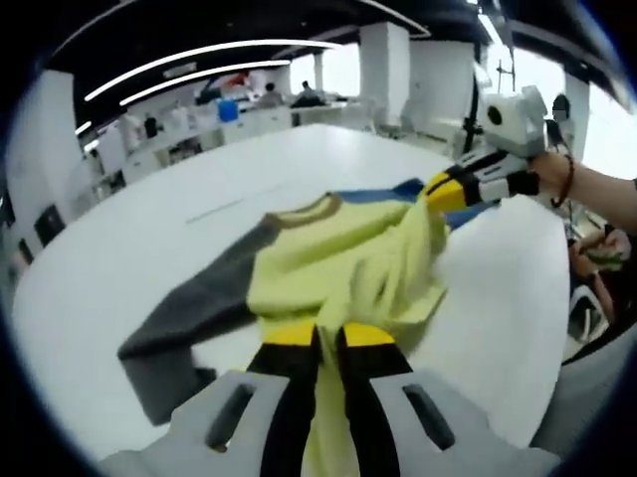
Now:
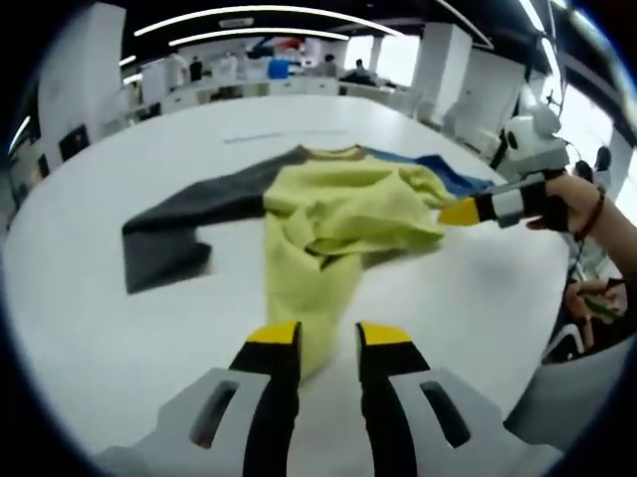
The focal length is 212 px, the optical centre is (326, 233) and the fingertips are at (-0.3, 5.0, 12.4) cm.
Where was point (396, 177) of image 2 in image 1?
[381, 226]
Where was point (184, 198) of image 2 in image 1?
[166, 313]
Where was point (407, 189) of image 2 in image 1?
[398, 238]
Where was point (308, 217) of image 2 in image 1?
[301, 314]
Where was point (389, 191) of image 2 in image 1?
[380, 249]
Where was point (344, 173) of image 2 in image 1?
[325, 239]
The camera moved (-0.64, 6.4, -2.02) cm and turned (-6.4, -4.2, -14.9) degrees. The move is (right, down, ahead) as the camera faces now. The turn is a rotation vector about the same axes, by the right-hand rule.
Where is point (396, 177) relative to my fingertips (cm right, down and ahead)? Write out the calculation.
Same point in image 1: (381, 226)
Lens distortion: too large to triangulate
Depth by eye ≈ 23.2 cm
Right of the camera ≈ 8.2 cm
Down from the camera ≈ -6.6 cm
From the fingertips = (right, down, depth) - fingertips = (8.2, -6.6, 23.2) - (-0.3, 5.0, 12.4) = (8.5, -11.6, 10.8) cm
Between the fingers? no
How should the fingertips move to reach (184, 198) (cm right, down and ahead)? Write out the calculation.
Same point in image 1: (166, 313)
Lens distortion: too large to triangulate
Depth by eye ≈ 21.0 cm
Right of the camera ≈ -16.9 cm
Down from the camera ≈ -4.3 cm
From the fingertips = (right, down, depth) - fingertips = (-16.9, -4.3, 21.0) - (-0.3, 5.0, 12.4) = (-16.6, -9.3, 8.6) cm
Between the fingers? no
